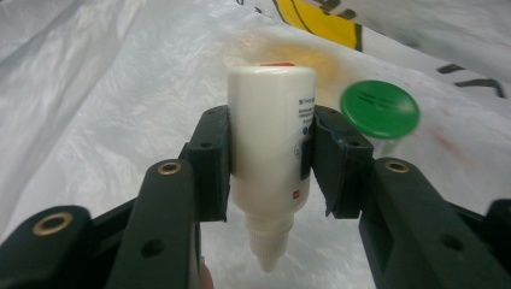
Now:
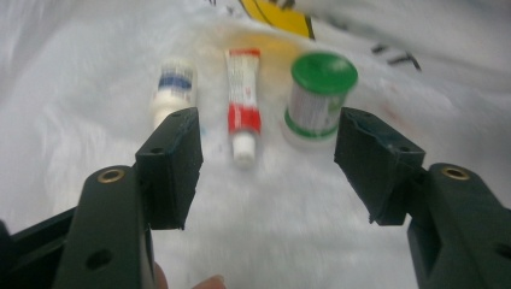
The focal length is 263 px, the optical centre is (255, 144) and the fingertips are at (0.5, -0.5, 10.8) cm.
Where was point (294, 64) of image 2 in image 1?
[344, 93]
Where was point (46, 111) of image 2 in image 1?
[68, 140]
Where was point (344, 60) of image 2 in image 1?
[402, 92]
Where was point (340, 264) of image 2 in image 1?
out of view
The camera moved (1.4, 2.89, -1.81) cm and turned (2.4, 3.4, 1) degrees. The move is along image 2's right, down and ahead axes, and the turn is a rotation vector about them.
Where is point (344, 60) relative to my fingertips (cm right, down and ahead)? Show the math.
In image 1: (402, 92)
Lens distortion: small
Corrected for the turn = (402, 92) rotated by (-2.4, -3.4, -1) degrees = (380, 102)
Disparity in y = 102 - 60 = 42 px
Pixels from centre = 102 - 144 = -42 px
Depth = (focal length * move down - pixels from centre * move ahead) / disparity = (263 * 2.89 - (-42) * (-1.81)) / 42 = (760.07 - 76.02) / 42 = 684.05 / 42 = 16.3 cm
Right of the camera = (x - centre x) * depth / focal length = (344 - 255) * 16.3 / 263 = 5.5 cm
Down from the camera = (y - centre y) * depth / focal length = (60 - 144) * 16.3 / 263 = -5.2 cm
Offset = (right, down, depth) - fingertips = (5.5, -5.2, 16.3) - (0.5, -0.5, 10.8) = (5.0, -4.7, 5.5) cm
If I closed now, would that point be between the fingertips? no
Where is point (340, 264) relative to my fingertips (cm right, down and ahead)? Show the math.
In image 1: out of view, so can't triangulate
Depth by eye ~ 14.0 cm
Right of the camera = (x - centre x) * depth / focal length = (340 - 255) * 14.0 / 263 = 4.5 cm
Down from the camera = (y - centre y) * depth / focal length = (264 - 144) * 14.0 / 263 = 6.4 cm
Offset = (right, down, depth) - fingertips = (4.5, 6.4, 14.0) - (0.5, -0.5, 10.8) = (4.0, 6.9, 3.2) cm
If I closed now, would that point be between the fingertips? no
